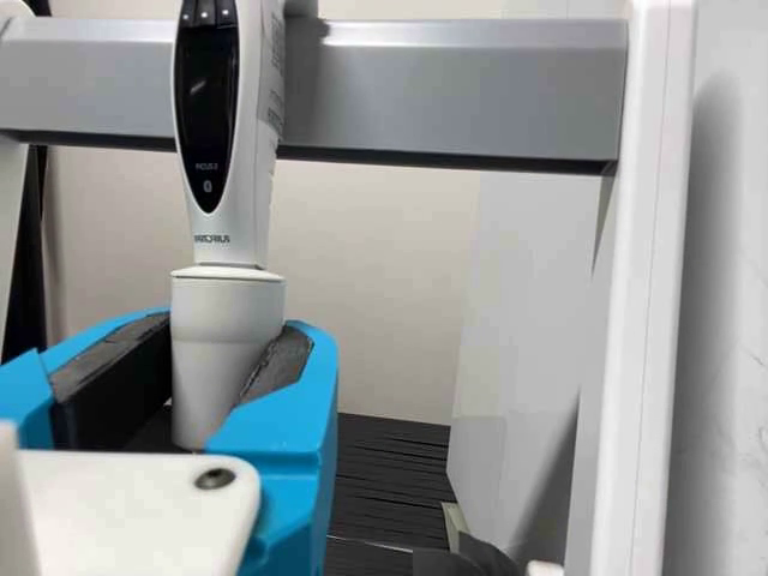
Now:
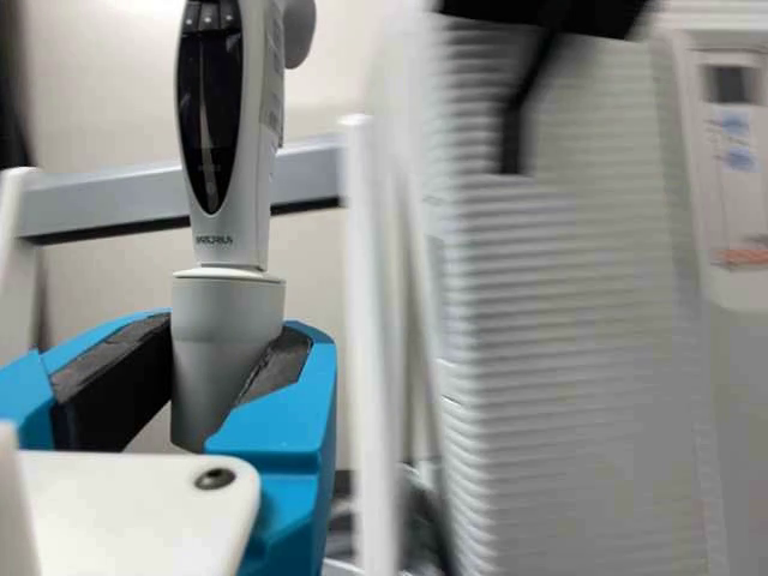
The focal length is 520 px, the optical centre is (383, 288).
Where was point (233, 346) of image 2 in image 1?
moved
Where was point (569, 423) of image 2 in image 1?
out of view
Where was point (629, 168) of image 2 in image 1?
out of view
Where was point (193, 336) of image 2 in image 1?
moved
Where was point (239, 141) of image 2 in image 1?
moved
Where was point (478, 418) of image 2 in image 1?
out of view
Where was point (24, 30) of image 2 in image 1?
out of view
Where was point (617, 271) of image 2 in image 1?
out of view
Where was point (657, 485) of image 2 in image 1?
out of view
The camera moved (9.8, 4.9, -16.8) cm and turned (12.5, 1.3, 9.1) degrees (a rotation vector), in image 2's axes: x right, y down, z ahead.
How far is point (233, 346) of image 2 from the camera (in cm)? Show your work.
Same point in image 1: it moved, so can't triangulate
Estimated depth ≈ 11.5 cm
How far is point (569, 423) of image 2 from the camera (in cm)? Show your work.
Same point in image 1: out of view, so can't triangulate
Estimated depth ≈ 26.4 cm
